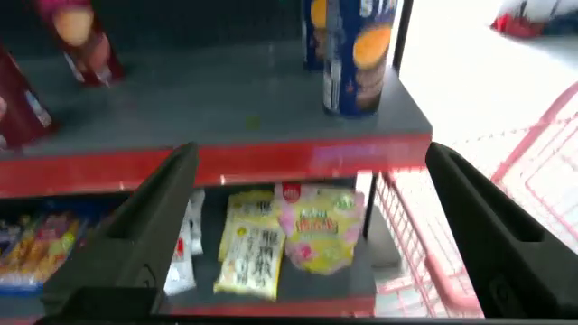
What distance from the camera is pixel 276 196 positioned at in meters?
0.575

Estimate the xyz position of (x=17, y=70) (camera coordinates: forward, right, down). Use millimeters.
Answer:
(330, -298, -104)

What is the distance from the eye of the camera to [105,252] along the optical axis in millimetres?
71

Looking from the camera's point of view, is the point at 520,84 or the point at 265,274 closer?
the point at 265,274

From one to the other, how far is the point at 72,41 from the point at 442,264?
1.908ft

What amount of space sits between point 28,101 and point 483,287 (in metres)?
0.439

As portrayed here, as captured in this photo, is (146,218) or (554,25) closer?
(146,218)

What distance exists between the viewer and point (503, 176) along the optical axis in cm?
72.9

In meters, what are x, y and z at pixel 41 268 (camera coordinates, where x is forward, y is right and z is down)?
(0.649, -0.533, 0.227)

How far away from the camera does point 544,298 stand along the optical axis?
0.214 ft

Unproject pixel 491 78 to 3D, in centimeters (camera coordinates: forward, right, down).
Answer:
(229.4, 159.9, -67.2)

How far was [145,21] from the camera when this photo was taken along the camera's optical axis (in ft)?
1.682

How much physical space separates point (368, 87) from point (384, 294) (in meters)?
0.913

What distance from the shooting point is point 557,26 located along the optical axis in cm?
289.5

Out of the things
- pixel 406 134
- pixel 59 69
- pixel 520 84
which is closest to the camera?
pixel 406 134

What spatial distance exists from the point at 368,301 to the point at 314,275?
11.7cm

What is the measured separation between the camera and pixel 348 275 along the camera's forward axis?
626 mm

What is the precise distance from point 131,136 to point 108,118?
6.4 centimetres

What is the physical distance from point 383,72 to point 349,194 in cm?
28.9

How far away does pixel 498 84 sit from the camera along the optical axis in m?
2.209

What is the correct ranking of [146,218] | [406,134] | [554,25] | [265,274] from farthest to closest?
[554,25] > [265,274] > [406,134] > [146,218]

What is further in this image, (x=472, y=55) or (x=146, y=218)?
(x=472, y=55)

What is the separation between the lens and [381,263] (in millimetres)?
1190
